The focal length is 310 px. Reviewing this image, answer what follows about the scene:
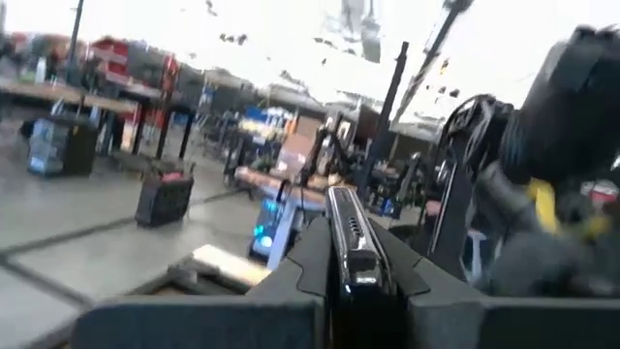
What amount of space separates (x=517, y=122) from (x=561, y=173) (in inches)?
1.57

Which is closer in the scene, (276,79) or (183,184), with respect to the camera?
(183,184)

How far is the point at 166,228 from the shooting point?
2550 millimetres

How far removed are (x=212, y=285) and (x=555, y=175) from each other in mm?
458

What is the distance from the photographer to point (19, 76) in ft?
8.70

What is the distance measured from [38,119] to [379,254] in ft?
12.17

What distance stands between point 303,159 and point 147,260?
1.22m

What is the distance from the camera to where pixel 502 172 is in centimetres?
22.1

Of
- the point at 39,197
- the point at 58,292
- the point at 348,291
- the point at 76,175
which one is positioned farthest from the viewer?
the point at 76,175

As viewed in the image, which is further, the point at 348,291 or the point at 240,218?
the point at 240,218

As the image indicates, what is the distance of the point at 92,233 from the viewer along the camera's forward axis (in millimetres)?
2128

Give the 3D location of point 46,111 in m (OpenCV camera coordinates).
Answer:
(-2.523, -0.618, 2.948)

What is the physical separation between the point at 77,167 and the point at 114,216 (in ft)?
3.29

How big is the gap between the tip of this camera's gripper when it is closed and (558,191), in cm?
15.7

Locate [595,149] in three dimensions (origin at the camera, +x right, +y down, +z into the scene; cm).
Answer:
(16.4, -1.6, 18.0)

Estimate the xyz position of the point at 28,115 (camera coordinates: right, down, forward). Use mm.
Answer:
(-2540, -547, 2776)

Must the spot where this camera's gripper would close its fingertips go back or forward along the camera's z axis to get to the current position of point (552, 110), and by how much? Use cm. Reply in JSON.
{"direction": "forward", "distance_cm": 7.0}

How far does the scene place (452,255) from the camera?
422 millimetres

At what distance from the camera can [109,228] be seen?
2261 millimetres

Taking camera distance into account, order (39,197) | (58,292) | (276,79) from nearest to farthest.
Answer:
(58,292) < (39,197) < (276,79)

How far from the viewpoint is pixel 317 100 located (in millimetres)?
4652

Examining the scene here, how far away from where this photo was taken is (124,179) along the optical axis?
11.224 feet

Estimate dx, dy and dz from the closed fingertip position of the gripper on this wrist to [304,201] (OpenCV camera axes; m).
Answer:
(-0.057, 0.134, 1.882)

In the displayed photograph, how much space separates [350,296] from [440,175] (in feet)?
1.58

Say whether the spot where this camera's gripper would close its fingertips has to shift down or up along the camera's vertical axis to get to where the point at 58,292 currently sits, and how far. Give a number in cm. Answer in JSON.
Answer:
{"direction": "down", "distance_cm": 53.9}

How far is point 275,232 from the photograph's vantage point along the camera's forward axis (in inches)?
90.90
